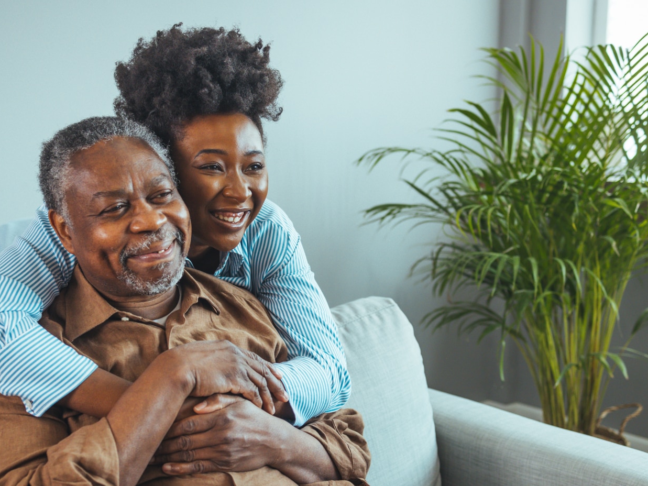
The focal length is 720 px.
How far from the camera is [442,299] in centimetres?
283

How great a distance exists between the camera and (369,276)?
8.27 ft

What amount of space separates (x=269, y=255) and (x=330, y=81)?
3.72ft

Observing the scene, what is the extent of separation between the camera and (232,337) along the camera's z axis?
1142 millimetres

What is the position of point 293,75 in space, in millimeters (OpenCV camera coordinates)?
(-92, -495, 2142)

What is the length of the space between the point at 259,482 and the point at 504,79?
2199 mm

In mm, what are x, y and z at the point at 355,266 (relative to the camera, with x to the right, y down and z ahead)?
(107, 81, 2466)

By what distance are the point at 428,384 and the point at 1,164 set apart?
1822mm

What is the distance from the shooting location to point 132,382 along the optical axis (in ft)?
3.26

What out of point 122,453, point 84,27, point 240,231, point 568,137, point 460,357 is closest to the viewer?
point 122,453

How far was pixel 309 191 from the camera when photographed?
2265mm

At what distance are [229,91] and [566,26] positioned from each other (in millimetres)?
1901

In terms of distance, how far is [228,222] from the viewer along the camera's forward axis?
1132mm

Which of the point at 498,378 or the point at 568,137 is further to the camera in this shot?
the point at 498,378

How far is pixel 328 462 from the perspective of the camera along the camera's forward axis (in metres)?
1.15

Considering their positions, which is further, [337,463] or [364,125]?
[364,125]

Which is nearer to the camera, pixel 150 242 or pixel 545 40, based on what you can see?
pixel 150 242

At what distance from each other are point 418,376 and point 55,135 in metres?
0.97

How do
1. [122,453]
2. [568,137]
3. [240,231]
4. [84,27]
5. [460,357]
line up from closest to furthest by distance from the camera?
[122,453] < [240,231] < [84,27] < [568,137] < [460,357]

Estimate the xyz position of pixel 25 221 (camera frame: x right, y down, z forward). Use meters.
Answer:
(-0.61, -0.04, 1.45)

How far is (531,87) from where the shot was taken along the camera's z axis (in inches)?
82.2

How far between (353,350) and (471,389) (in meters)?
1.55

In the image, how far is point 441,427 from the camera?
5.43ft
